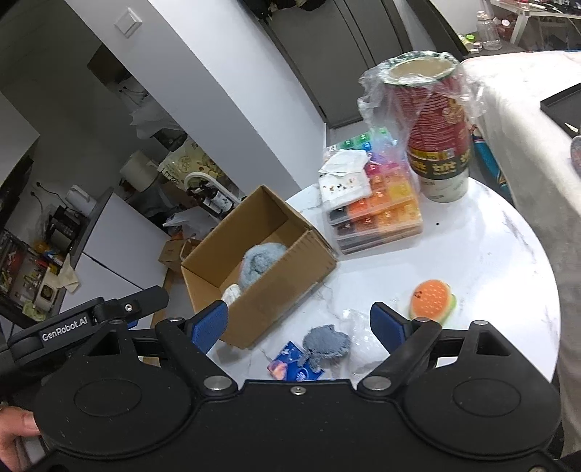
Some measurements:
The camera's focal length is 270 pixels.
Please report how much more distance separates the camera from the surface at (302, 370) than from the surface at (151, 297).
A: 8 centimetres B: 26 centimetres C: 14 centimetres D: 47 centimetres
C: 14 centimetres
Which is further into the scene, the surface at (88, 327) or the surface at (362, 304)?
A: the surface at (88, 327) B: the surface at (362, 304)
B: the surface at (362, 304)
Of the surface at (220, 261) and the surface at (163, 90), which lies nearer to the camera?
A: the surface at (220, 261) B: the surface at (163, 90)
A: the surface at (220, 261)
